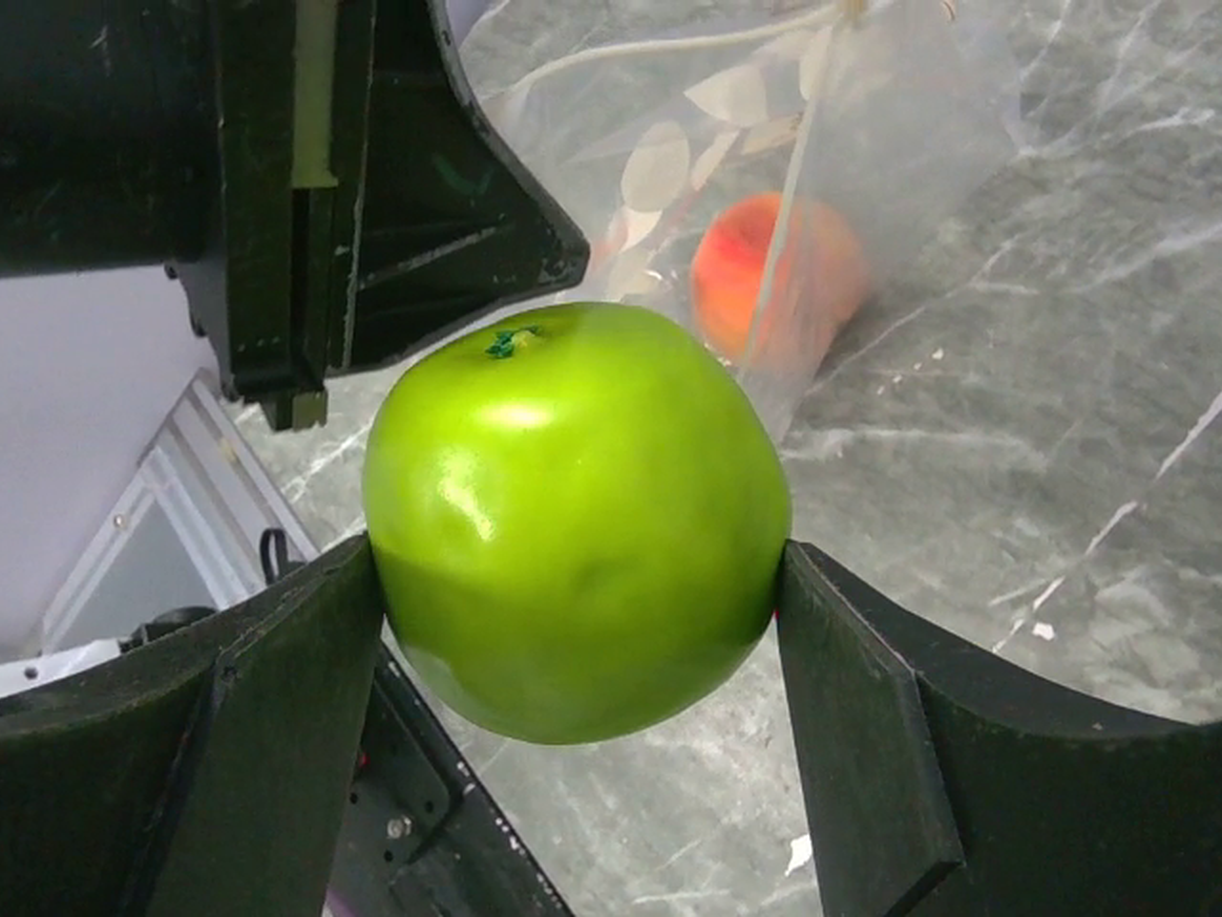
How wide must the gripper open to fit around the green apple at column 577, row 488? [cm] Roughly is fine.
Looks like 7 cm.
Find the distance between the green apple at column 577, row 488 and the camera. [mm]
About 119 mm from the camera.
